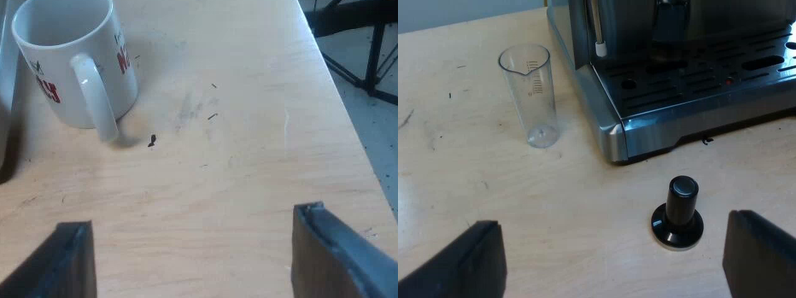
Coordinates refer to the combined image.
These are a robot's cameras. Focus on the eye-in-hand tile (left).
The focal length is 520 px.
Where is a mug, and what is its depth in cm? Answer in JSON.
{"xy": [73, 56], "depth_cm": 39.6}
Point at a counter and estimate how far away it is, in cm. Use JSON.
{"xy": [243, 158], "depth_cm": 41.8}
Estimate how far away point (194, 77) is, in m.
0.485
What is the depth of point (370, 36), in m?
1.557
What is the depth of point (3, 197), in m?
0.427
